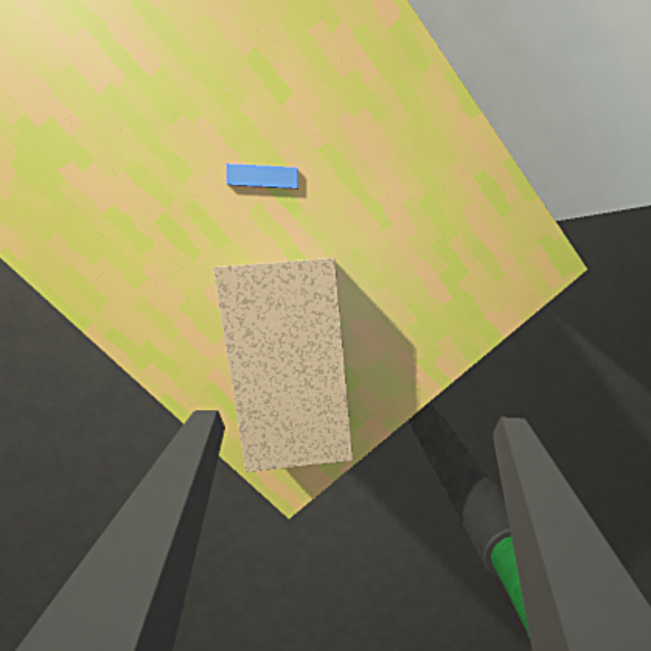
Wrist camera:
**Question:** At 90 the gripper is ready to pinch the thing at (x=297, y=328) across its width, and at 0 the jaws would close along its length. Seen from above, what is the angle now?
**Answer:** 84 deg

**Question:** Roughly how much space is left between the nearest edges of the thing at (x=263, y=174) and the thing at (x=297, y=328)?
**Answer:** 82 millimetres

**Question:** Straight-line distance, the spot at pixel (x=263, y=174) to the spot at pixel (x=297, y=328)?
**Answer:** 189 millimetres

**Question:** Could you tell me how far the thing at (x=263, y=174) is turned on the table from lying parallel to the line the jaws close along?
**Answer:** 1 deg

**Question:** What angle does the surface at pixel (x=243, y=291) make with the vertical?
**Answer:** 90 deg

